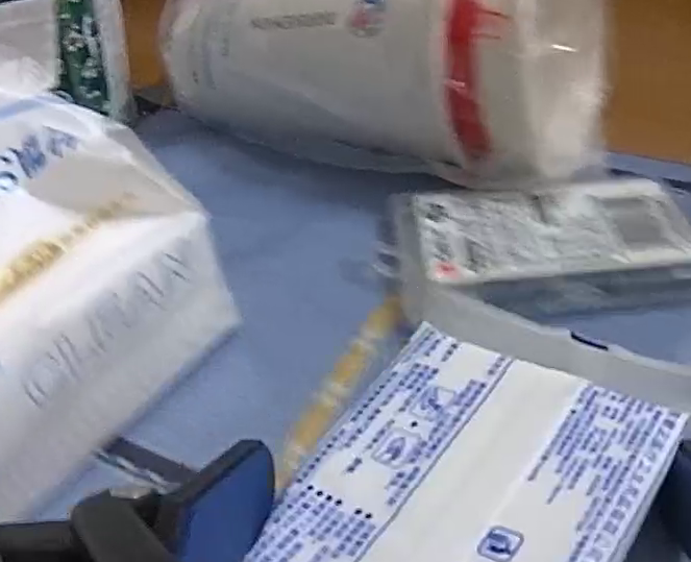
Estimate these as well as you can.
**Question:** Taking depth into account, what's the distance between point (x=180, y=225) and point (x=201, y=181)?
**Answer:** 9.7cm

**Question:** Estimate the real-world distance between point (x=279, y=477) and point (x=515, y=532).
**Answer:** 6.2cm

**Question:** Point (x=201, y=181) and point (x=362, y=291): which one is nearer to the camera?
**Answer:** point (x=362, y=291)

**Question:** depth from camera for point (x=279, y=477)
**Answer:** 16.4cm

**Question:** is point (x=515, y=532) more distant from the lens than point (x=180, y=225)
Write 1 for yes and 0 for no.
**Answer:** 0

**Question:** whether point (x=92, y=21) is farther from the viewer than point (x=173, y=424)
Write 1 for yes and 0 for no.
**Answer:** 1

